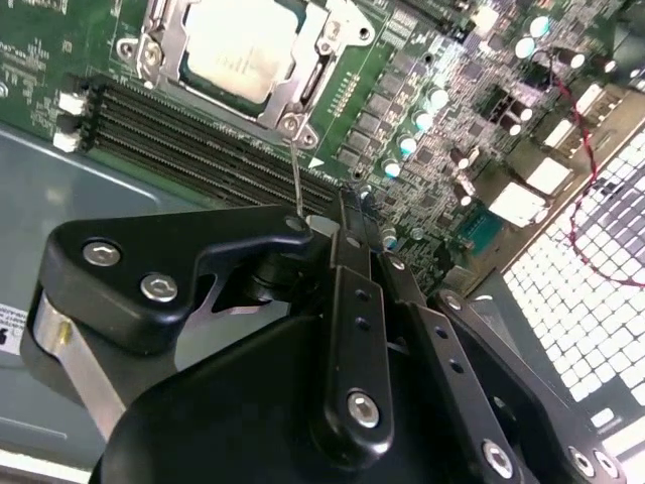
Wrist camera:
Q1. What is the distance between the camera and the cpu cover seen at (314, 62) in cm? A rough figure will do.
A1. The scene depth at the cpu cover seen at (314, 62) is 18 cm.

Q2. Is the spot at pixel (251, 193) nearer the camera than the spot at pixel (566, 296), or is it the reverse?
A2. Of the two, the spot at pixel (251, 193) and the spot at pixel (566, 296), the one nearest the camera is the spot at pixel (566, 296).

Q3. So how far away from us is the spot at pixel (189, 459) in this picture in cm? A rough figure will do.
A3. From the lens, the spot at pixel (189, 459) is about 5 cm away.

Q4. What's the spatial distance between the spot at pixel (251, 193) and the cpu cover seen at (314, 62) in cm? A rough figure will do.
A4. The Euclidean distance from the spot at pixel (251, 193) to the cpu cover seen at (314, 62) measures 8 cm.

